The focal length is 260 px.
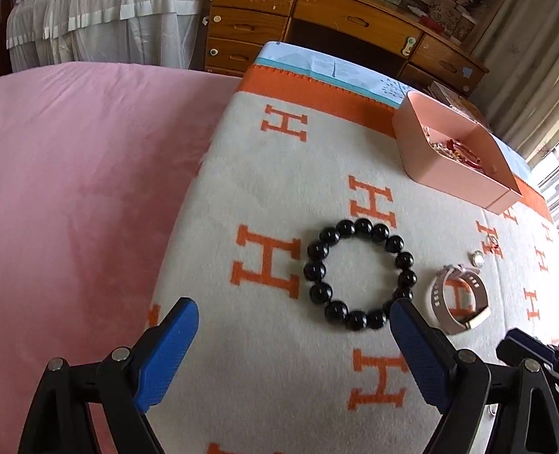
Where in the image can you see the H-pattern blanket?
(272, 182)

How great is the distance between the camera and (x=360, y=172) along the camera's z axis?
0.768 feet

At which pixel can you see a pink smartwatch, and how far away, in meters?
[459, 302], 0.188 meters

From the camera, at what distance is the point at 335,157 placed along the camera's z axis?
23.8cm

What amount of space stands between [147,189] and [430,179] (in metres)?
0.357

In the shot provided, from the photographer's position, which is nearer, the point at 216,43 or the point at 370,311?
the point at 370,311

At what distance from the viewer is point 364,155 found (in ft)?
0.815

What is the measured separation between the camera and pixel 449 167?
21.9cm

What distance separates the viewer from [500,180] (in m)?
0.262

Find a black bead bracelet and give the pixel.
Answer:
[358, 273]

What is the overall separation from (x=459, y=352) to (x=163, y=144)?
1.401ft

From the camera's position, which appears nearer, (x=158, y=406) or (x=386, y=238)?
(x=158, y=406)

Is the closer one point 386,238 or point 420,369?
point 420,369

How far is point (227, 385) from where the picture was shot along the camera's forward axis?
132 mm

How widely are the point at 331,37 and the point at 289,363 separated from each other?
3.980 feet

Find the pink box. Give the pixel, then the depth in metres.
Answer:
[449, 165], 0.216 metres

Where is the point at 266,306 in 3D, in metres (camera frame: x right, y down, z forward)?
(-0.009, 0.051, 0.160)

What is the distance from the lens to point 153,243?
0.981 ft

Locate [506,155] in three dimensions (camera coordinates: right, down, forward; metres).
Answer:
(0.483, -0.157, 0.380)

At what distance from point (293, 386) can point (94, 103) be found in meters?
0.578

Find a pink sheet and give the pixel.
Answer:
(61, 182)

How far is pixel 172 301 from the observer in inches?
5.91
